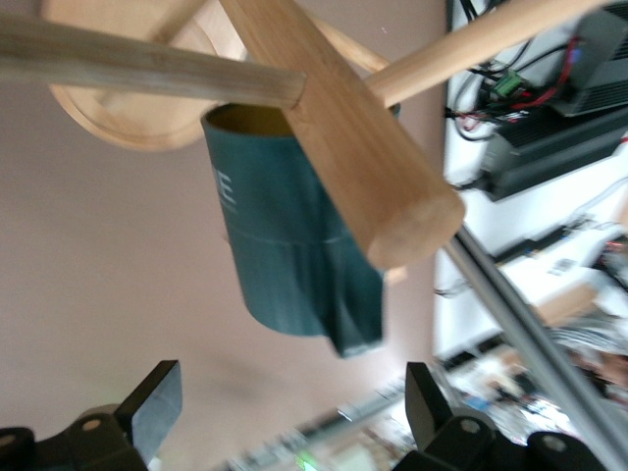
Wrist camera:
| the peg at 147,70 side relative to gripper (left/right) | Left |
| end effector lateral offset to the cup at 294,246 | 0.3 cm to the right |
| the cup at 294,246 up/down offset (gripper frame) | 6.2 cm up |
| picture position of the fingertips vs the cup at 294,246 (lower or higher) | Lower |
